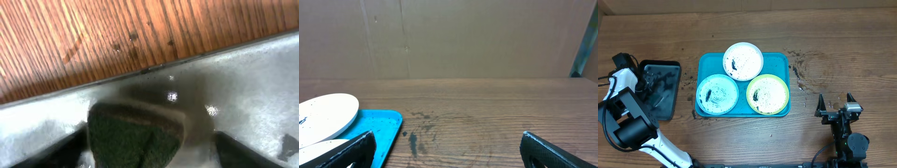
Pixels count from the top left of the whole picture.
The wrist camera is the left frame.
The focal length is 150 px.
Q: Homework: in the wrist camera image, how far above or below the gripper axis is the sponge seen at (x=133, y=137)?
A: Up 8 millimetres
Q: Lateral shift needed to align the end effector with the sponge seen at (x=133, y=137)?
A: Left 8 millimetres
